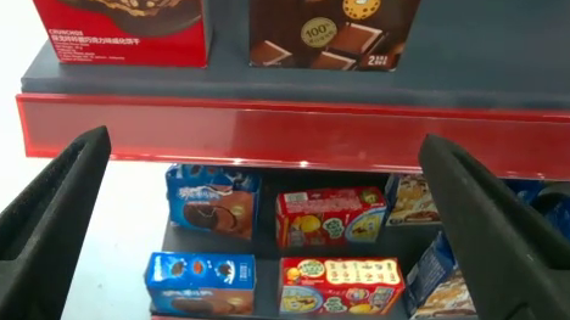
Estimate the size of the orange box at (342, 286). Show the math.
True size ~ 15.3 cm
Opposite edges: (280, 286), (403, 286)
Size in the image = 403 - 280 = 123 px
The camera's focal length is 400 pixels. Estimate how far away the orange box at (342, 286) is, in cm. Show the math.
Distance from the camera = focal length * true size / size in the image = 400 * 15.3 / 123 = 49.8 cm
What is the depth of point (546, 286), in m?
0.074
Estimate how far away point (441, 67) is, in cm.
25.0
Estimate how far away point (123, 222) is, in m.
1.258
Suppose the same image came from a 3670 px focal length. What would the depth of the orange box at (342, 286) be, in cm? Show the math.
Distance from the camera = focal length * true size / size in the image = 3670 * 15.3 / 123 = 456.5 cm
